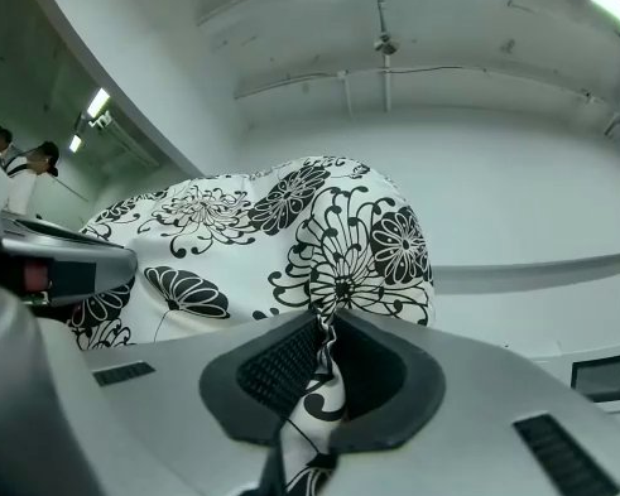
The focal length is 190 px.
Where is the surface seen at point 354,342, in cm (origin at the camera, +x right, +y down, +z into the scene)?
(2.0, 4.5, 8.6)

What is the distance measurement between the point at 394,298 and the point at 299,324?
0.064 metres

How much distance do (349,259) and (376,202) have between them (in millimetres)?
46

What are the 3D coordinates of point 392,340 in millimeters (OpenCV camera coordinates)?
(32, 38, 71)

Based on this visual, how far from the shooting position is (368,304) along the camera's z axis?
114 millimetres

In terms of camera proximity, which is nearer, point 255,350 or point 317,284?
point 255,350

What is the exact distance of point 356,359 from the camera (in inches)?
3.40

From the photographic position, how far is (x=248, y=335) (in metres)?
0.079

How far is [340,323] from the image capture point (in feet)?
0.311

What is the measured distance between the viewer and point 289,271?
0.424 ft

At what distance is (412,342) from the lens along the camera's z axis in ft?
0.219

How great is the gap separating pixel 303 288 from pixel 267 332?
0.147 feet

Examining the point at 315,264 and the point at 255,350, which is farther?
the point at 315,264

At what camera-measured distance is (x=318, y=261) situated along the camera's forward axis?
11.3 cm

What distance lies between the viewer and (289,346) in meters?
0.079

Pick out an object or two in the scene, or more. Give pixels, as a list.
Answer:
- cushion (293, 230)
- appliance (609, 375)

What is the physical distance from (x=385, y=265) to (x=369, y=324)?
1.83 inches
